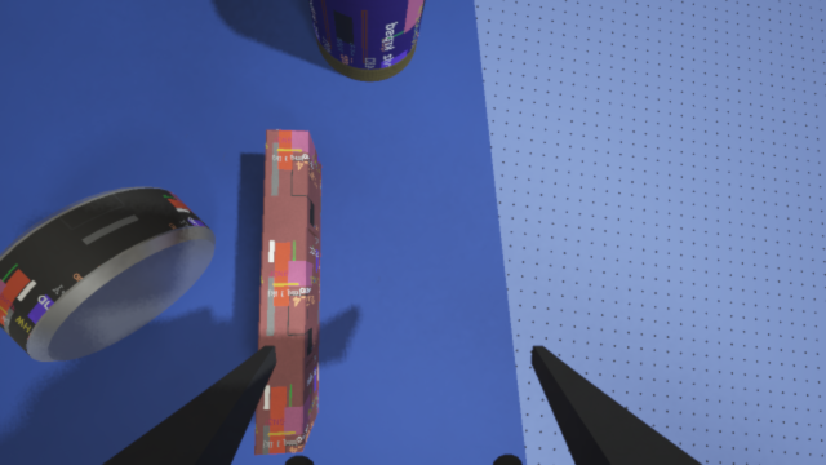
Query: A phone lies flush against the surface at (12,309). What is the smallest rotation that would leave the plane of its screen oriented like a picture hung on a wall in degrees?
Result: 61°.
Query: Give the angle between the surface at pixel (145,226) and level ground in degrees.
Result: 46°.
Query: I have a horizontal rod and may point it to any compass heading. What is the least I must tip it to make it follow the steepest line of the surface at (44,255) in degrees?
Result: 3°.
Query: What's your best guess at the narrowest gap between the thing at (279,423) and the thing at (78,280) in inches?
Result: 1 inch.
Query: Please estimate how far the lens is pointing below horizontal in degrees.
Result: 79°.
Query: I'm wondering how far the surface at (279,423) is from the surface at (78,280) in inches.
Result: 4 inches.
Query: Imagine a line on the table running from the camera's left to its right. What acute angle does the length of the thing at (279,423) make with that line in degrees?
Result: 89°.
